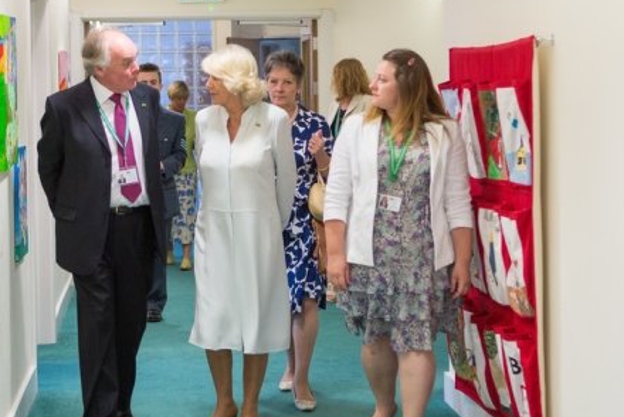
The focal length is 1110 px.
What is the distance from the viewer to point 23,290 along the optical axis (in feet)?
15.6

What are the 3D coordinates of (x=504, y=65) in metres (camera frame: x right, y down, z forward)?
(0.66, -0.49, 3.81)

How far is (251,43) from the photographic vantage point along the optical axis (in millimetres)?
10964

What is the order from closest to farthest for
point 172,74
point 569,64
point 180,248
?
point 569,64
point 180,248
point 172,74

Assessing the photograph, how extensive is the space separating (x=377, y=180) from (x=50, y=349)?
9.02ft

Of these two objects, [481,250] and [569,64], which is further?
[481,250]

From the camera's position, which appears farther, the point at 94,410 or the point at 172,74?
the point at 172,74

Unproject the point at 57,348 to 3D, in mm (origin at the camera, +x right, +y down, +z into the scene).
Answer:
(-1376, 756, 5954)

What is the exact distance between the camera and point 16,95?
448cm

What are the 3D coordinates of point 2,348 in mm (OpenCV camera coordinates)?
(-1141, 516, 4043)

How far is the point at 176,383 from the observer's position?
204 inches

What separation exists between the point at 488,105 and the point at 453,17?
0.92m

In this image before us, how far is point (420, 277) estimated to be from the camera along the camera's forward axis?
153 inches

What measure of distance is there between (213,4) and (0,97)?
19.2ft

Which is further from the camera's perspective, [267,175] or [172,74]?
[172,74]

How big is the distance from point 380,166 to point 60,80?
3.41 m

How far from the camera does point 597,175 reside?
319cm

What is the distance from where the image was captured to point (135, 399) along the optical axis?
4.92 meters

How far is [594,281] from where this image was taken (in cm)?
327

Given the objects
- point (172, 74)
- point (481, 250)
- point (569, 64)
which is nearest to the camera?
point (569, 64)

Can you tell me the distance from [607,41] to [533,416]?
129cm

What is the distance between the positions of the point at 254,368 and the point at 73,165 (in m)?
1.03

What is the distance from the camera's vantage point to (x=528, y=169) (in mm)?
3607
